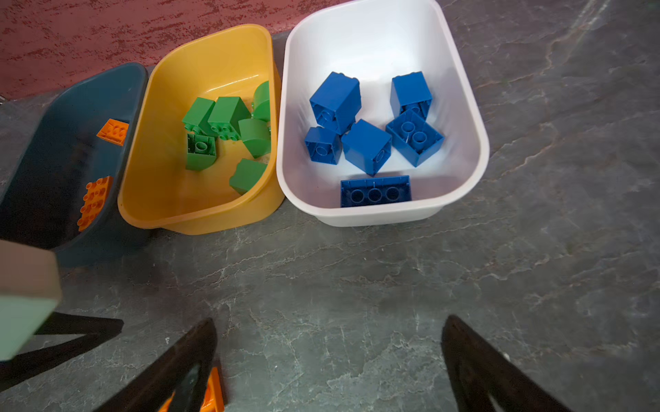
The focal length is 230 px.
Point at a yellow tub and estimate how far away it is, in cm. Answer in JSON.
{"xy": [189, 202], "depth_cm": 28.2}
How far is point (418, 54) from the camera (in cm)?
27.9
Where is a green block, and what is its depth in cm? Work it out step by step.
Location: (251, 169)
Edges: (236, 190), (255, 161)
Size in the image = sqrt((255 - 236)^2 + (190 - 161)^2) = 35 px
Real size ≈ 3.5 cm
Depth = focal length * real size / size in the image = 230 * 3.5 / 35 = 23.0 cm
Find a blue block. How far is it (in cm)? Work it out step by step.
Location: (335, 100)
Edges: (315, 91), (358, 111)
Size in the image = sqrt((358 - 315)^2 + (111 - 91)^2) = 47 px
Real size ≈ 4.6 cm
Depth = focal length * real size / size in the image = 230 * 4.6 / 47 = 22.5 cm
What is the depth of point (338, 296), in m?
0.21
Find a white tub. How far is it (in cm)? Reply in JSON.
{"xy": [374, 40], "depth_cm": 29.6}
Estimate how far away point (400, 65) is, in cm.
29.8
